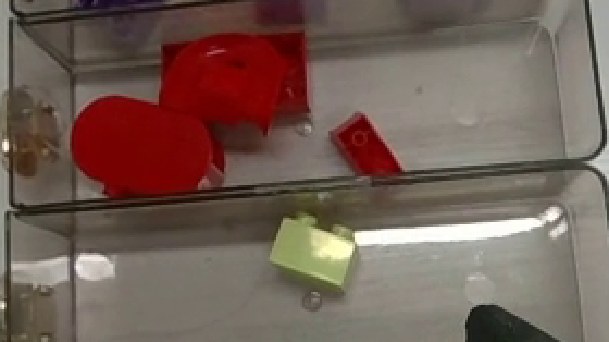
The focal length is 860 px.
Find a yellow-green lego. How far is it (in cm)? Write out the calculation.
Position in the image: (312, 253)
Edges: (277, 238), (353, 264)
Apparent size = √((353 - 277)² + (264 - 238)²) = 80 px
True size ≈ 3.2 cm
Distance from the camera = focal length × true size / apparent size = 860 × 3.2 / 80 = 34.4 cm
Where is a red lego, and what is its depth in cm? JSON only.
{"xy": [355, 136], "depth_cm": 36.3}
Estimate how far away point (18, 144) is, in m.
0.34
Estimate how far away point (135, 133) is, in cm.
36.2
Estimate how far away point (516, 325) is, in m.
0.13
